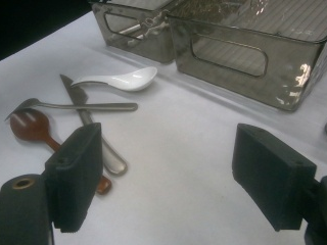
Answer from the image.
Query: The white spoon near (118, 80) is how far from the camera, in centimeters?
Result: 29.2 cm.
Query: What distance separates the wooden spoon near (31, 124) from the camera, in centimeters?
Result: 25.9 cm.
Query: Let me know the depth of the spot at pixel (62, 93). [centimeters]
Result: 31.6 cm.
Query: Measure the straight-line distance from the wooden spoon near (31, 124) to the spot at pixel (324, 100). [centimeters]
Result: 32.2 cm.
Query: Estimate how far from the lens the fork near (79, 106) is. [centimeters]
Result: 27.8 cm.
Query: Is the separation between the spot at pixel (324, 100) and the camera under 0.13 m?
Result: No.
